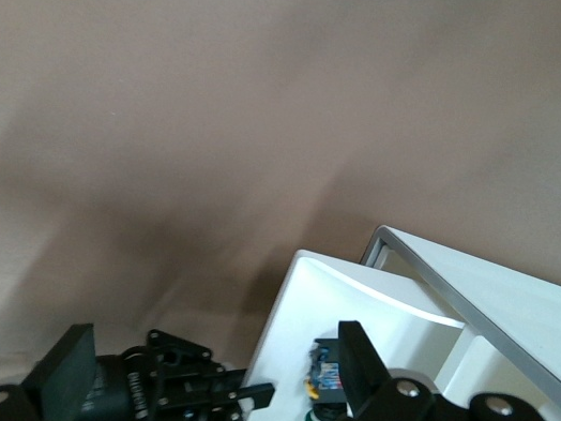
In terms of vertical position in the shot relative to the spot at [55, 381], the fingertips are further up.
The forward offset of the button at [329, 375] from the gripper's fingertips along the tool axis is 144 mm.
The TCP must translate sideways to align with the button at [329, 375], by 79 mm right.
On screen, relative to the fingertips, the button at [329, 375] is lower.
